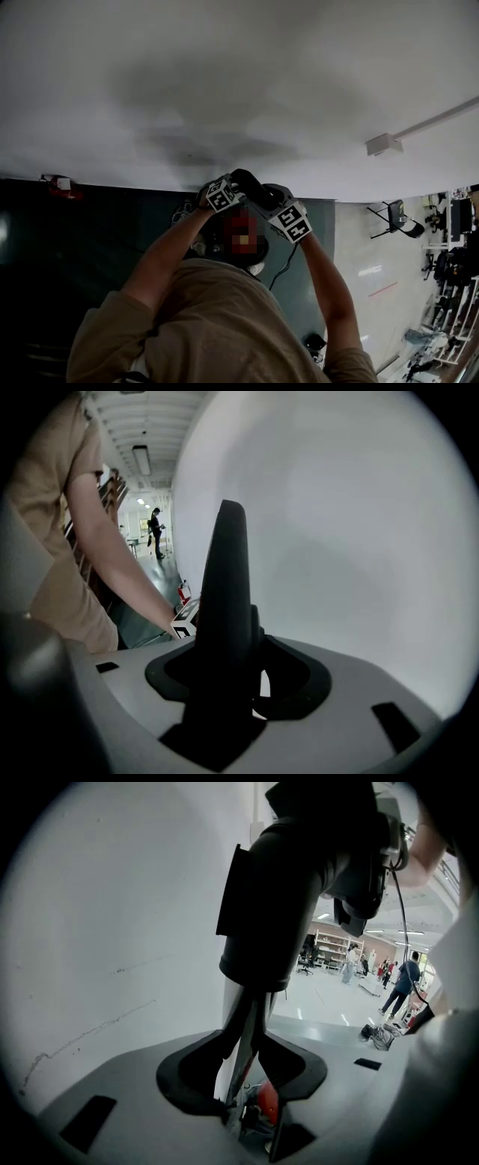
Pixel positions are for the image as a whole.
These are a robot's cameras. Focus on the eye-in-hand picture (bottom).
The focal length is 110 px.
Compute the depth of point column 311, row 993 in camera coordinates. In m, please.
2.75
Estimate the distance from the camera to point column 256, row 1077. In m, please.
0.61
Camera-to-point column 338, row 929 range (m)?
4.27
Estimate how far point column 309, row 990 lies from point column 256, row 1077 in the physical scene. In m, please.
2.88
I'd like the distance from the camera to point column 318, row 916. In m, please.
4.25
How far is point column 280, row 1000 located from point column 329, row 956 (m)?
4.26
